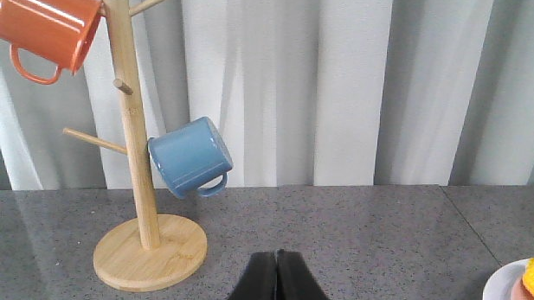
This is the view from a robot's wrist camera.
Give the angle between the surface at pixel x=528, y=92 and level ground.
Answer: approx. 85°
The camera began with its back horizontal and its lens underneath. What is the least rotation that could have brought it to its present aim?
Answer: approx. 64°
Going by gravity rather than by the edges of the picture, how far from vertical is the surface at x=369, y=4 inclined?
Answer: approx. 4°
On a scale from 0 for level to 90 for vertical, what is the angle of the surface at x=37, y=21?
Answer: approx. 87°
